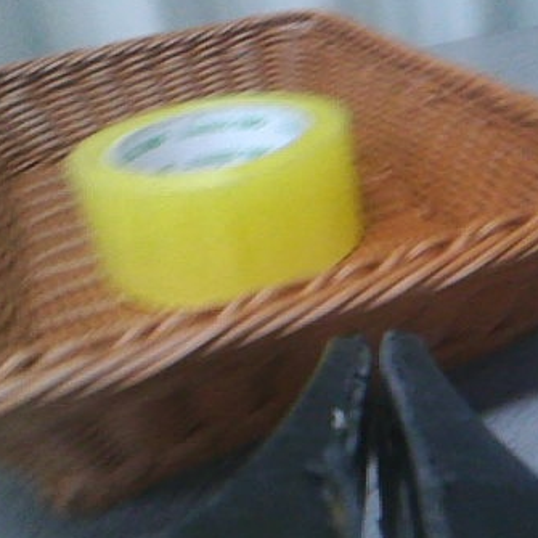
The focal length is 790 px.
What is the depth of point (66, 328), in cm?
29.4
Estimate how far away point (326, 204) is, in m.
0.299
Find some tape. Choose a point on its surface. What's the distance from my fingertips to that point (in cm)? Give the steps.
Where the fingertips would meet: at (364, 430), depth ≈ 11.6 cm
Tape: at (222, 198), depth ≈ 27.5 cm
Forward = object depth - fingertip depth = 27.5 - 11.6 = 15.9 cm
Right of the fingertips ≈ -5.0 cm
Down from the fingertips ≈ -3.6 cm
Straight-line distance = sqrt(forward^2 + right^2 + down^2) = sqrt(15.9^2 + (-5.0)^2 + (-3.6)^2) = 17.1 cm
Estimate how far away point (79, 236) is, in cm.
36.1
